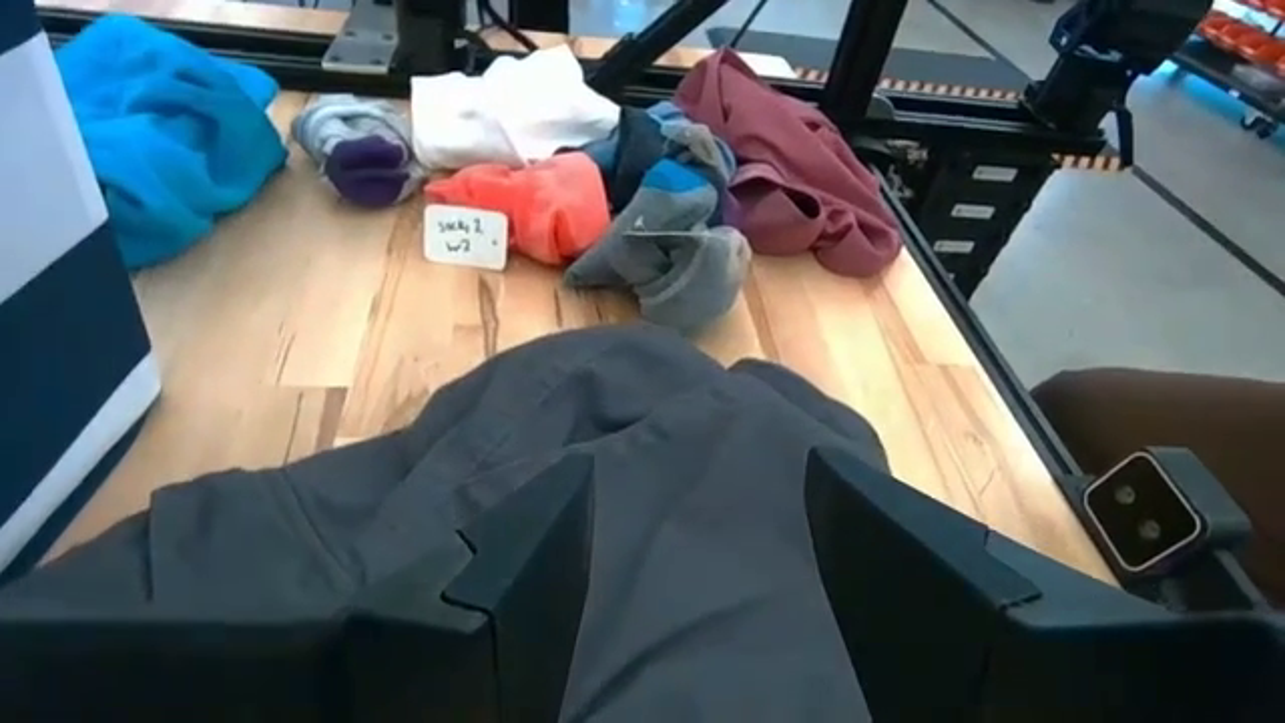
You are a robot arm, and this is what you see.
1. How wide should I open the fingers to get around the paper label seen at <466, 237>?
3.6 centimetres
2. Tell me the distance from the viewpoint to the paper label seen at <466, 237>.
39.2 centimetres
3. Please determine how far apart the paper label seen at <466, 237> and the cloth seen at <663, 462> are.
20.5 centimetres
4. Report the longest visible dimension of the paper label seen at <466, 237>.
5.3 centimetres
